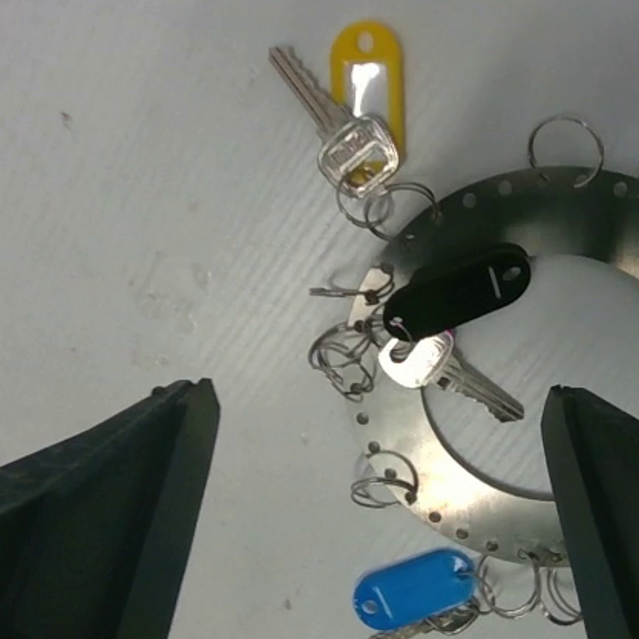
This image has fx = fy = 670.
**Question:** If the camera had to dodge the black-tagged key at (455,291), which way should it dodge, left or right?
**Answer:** Left

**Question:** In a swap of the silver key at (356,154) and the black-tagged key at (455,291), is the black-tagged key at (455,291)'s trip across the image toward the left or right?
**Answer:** Left

